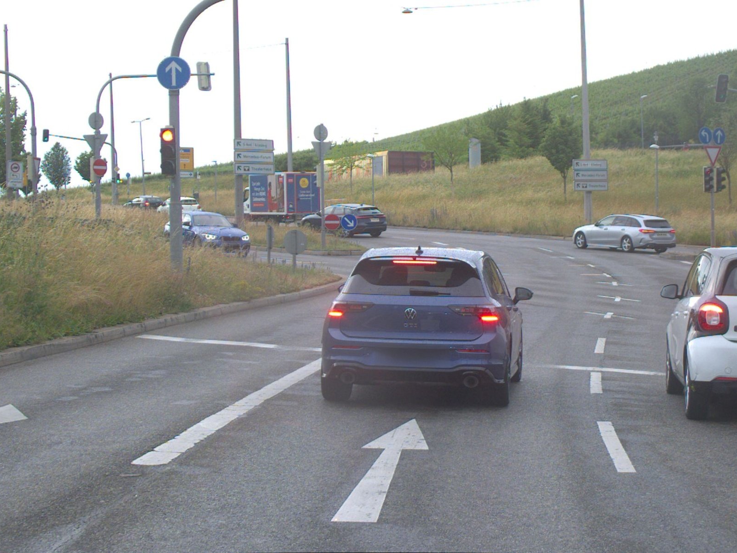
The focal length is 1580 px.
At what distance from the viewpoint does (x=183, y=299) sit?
25451mm

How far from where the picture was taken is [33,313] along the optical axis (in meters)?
19.6

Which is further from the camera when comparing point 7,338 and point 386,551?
point 7,338

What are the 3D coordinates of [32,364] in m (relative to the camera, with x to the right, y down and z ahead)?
(-3.77, 0.98, 17.67)

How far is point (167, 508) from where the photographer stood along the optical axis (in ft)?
29.4

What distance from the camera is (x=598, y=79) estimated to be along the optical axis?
3010 inches

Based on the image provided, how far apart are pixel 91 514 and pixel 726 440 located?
19.6 ft

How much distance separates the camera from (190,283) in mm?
25769

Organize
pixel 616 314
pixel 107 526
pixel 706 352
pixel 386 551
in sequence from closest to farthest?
pixel 386 551 < pixel 107 526 < pixel 706 352 < pixel 616 314

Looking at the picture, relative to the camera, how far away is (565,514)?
359 inches

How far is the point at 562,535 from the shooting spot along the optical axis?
327 inches

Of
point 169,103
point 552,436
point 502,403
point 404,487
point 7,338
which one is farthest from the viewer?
point 169,103

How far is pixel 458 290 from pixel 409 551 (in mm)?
6429

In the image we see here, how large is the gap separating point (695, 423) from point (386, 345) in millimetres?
2776

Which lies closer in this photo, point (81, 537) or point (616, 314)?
point (81, 537)

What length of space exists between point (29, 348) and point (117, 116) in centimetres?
3589

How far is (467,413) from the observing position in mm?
14263

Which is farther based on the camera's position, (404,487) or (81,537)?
(404,487)

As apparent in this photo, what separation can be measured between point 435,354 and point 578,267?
33891 millimetres

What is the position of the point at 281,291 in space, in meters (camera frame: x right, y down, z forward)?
(-1.73, 0.30, 31.37)

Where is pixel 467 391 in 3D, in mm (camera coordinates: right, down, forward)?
(880, 1019, 14064)

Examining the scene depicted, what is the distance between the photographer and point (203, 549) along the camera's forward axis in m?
7.88

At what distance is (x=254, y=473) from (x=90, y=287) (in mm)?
11397
